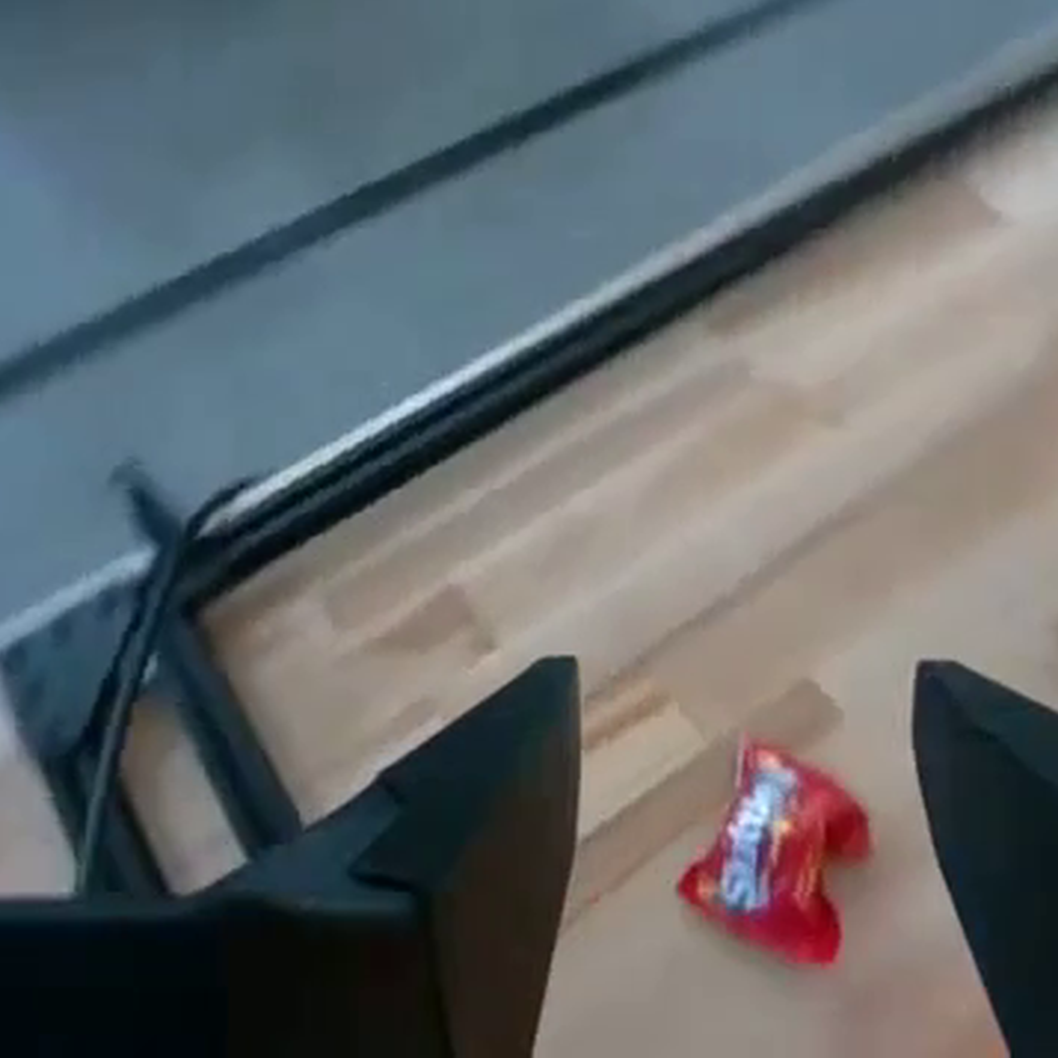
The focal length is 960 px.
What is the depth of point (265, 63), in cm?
190.7
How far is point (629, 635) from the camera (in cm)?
41.4
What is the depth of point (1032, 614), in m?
0.411
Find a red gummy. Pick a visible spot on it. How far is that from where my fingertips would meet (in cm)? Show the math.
Where the fingertips would meet: pixel (752, 702), depth ~ 11.0 cm
Red gummy: pixel (751, 884), depth ~ 35.0 cm
Forward = object depth - fingertip depth = 35.0 - 11.0 = 24.0 cm
Right of the fingertips ~ 2.2 cm
Down from the fingertips ~ 10.9 cm
Straight-line distance = sqrt(forward**2 + right**2 + down**2) = sqrt(24.0**2 + 2.2**2 + 10.9**2) = 26.5 cm
